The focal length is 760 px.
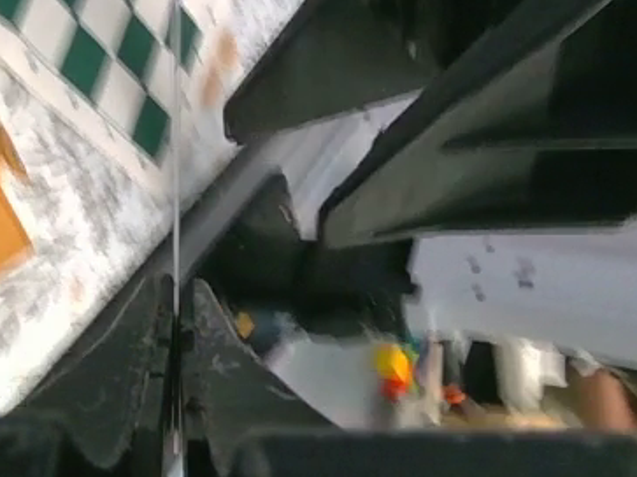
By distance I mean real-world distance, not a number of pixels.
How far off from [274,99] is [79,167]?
0.241 meters

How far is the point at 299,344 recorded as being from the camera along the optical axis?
70.6 centimetres

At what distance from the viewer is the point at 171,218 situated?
1.692 feet

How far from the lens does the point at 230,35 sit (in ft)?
1.886

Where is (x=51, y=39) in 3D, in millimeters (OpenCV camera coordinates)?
(-149, -111, 399)

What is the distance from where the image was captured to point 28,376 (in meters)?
0.402

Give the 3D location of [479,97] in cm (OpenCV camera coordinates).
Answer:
(3.5, -3.2, 17.7)

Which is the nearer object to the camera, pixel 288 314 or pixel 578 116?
pixel 578 116

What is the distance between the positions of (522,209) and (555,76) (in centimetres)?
3.4

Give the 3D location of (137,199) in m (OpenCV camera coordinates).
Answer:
(-0.118, -0.026, 0.480)

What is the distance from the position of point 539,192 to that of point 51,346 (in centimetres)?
30.6

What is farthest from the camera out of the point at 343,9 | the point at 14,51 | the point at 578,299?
the point at 578,299

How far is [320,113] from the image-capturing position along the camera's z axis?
235mm

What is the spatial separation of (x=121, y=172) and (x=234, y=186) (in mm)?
136

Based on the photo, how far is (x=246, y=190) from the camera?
60.1 centimetres

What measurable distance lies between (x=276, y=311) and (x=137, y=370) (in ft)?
1.516

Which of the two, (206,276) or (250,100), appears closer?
(250,100)

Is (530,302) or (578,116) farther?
(530,302)

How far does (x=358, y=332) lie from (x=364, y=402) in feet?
1.177

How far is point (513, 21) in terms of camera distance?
0.572ft

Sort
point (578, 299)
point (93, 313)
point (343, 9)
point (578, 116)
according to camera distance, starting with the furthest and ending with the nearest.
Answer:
1. point (578, 299)
2. point (93, 313)
3. point (343, 9)
4. point (578, 116)

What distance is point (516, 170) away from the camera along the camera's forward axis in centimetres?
19.8

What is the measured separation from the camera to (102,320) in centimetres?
45.6
